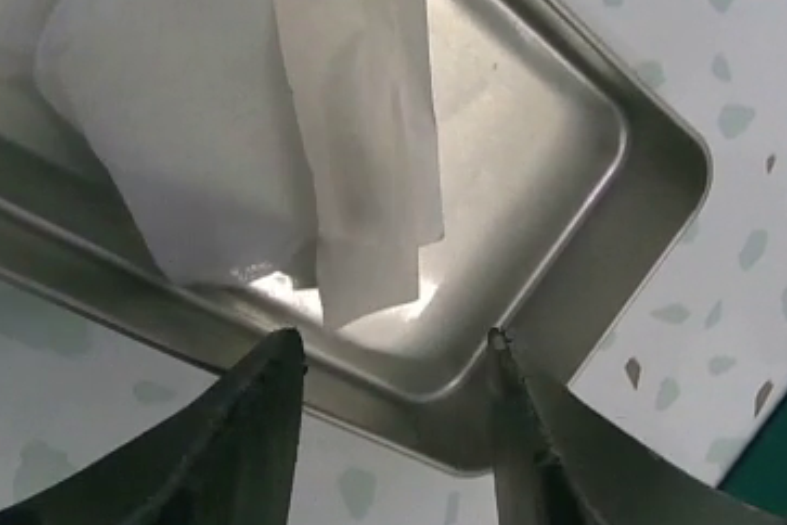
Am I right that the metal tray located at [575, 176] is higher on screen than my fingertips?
Yes.

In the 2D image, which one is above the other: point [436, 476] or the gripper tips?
In the 2D image, the gripper tips are above point [436, 476].

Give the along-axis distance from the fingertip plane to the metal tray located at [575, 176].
Still 2.2 in.

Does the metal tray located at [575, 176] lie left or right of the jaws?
Confirmed: right.

